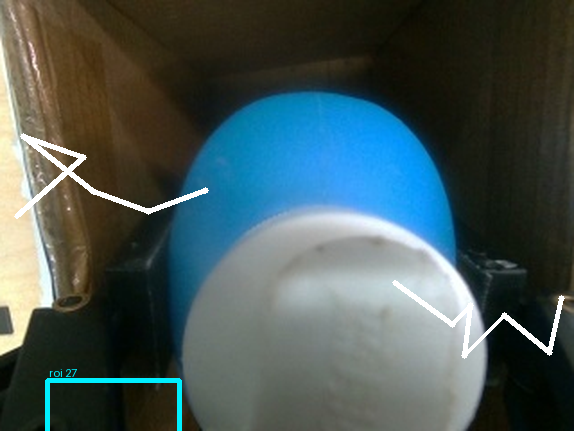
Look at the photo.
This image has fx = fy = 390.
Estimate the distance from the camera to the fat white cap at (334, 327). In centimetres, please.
6.0
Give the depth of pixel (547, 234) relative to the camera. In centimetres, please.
8.3
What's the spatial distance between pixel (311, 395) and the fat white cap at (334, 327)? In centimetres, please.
1.1
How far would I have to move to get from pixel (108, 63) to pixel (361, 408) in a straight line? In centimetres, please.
9.1
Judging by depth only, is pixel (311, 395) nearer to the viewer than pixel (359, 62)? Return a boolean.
True
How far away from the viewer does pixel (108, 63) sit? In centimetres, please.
9.0
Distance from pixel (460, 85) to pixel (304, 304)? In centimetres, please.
9.0
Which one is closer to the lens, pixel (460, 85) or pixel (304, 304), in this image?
pixel (304, 304)
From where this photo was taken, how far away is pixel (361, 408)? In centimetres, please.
6.2
